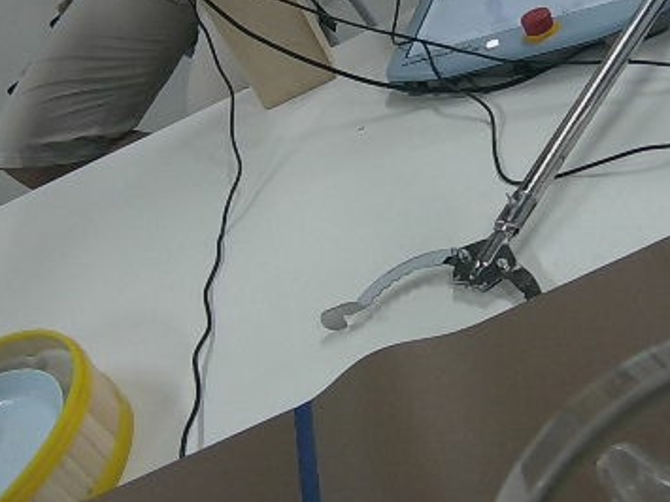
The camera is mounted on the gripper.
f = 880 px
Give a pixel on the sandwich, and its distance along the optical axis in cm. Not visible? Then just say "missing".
missing
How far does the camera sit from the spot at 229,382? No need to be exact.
It's 68 cm away.
